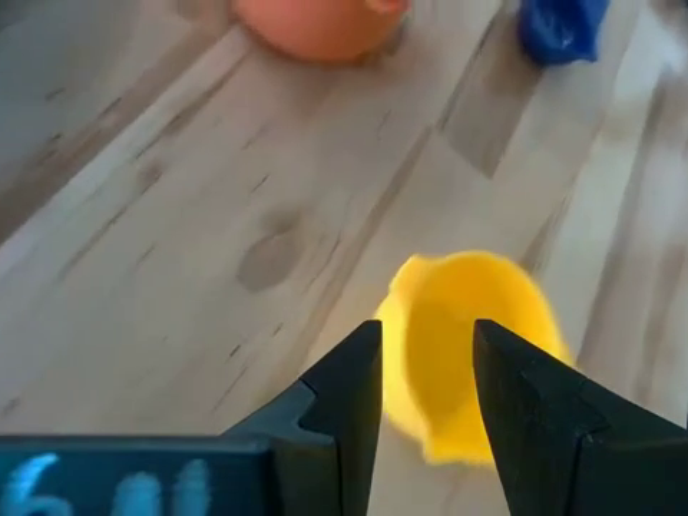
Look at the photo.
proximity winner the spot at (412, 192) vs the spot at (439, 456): the spot at (439, 456)
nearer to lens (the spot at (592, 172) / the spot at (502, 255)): the spot at (502, 255)
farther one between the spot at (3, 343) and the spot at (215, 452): the spot at (3, 343)
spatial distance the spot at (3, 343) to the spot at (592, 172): 0.288 m
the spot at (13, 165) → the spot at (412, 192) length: 0.144 m
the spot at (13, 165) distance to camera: 0.152 m
